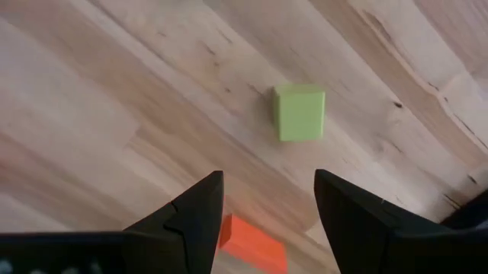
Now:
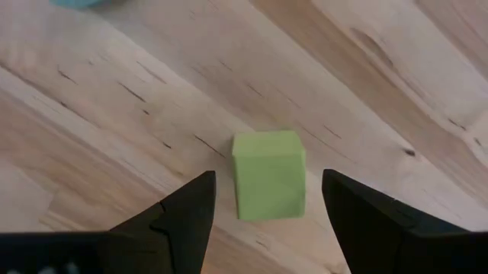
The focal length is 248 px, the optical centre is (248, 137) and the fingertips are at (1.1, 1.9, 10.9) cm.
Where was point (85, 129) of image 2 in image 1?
[171, 75]
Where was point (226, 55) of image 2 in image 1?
[278, 25]
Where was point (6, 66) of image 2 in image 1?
[122, 25]
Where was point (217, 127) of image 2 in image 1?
[265, 78]
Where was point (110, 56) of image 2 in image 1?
[197, 22]
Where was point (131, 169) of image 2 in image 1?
[199, 106]
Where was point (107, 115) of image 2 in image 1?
[188, 65]
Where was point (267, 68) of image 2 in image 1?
[305, 37]
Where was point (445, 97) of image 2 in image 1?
[426, 65]
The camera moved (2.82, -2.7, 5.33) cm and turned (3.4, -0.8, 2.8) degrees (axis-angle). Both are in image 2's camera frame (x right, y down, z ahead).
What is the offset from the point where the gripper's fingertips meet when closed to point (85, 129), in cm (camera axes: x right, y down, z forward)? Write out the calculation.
Match in image 1: (171, 75)
Lens distortion: small
Corrected for the turn = (171, 75) rotated by (-3.4, 0.8, -2.8) degrees = (173, 94)
Shift in x = 173 − 85 = 88 px
Pixels from centre = 173 − 248 = -75 px
Depth = (focal length × move right − pixels from centre × move ahead) ÷ shift = (248 × 2.82 − (-75) × 5.33) ÷ 88 = (699.36 − (-399.75)) ÷ 88 = 1099.11 ÷ 88 = 12.5 cm
Right of the camera = (x − centre x) × depth ÷ focal length = (85 − 248) × 12.5 ÷ 248 = -8.2 cm
Down from the camera = (y − centre y) × depth ÷ focal length = (129 − 137) × 12.5 ÷ 248 = -0.4 cm
Offset = (right, down, depth) − fingertips = (-8.2, -0.4, 12.5) − (1.1, 1.9, 10.9) = (-9.3, -2.3, 1.6) cm
Is that point where the fingertips would close? no
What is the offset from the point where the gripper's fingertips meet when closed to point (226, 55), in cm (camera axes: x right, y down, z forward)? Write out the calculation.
Match in image 1: (278, 25)
Lens distortion: small
Corrected for the turn = (278, 25) rotated by (-3.4, 0.8, -2.8) degrees = (276, 41)
Shift in x = 276 − 226 = 50 px
Pixels from centre = 276 − 248 = 28 px
Depth = (focal length × move right − pixels from centre × move ahead) ÷ shift = (248 × 2.82 − 28 × 5.33) ÷ 50 = (699.36 − 149.24) ÷ 50 = 550.12 ÷ 50 = 11.0 cm
Right of the camera = (x − centre x) × depth ÷ focal length = (226 − 248) × 11.0 ÷ 248 = -1.0 cm
Down from the camera = (y − centre y) × depth ÷ focal length = (55 − 137) × 11.0 ÷ 248 = -3.6 cm
Offset = (right, down, depth) − fingertips = (-1.0, -3.6, 11.0) − (1.1, 1.9, 10.9) = (-2.1, -5.5, 0.1) cm
Is that point where the fingertips would close? no
